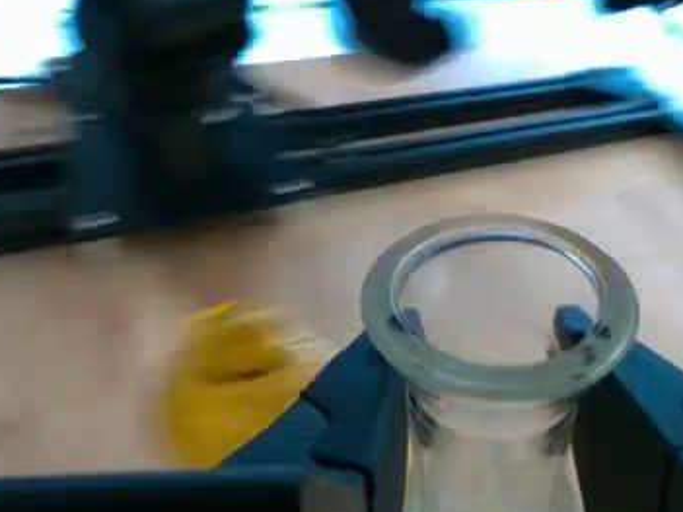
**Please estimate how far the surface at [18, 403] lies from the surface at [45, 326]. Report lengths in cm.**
4.4 centimeters.

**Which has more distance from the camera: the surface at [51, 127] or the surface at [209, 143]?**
The surface at [51, 127].

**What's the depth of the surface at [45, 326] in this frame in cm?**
32.6 centimeters.

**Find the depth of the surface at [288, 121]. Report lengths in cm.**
42.8 centimeters.

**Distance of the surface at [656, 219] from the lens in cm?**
39.6 centimeters.

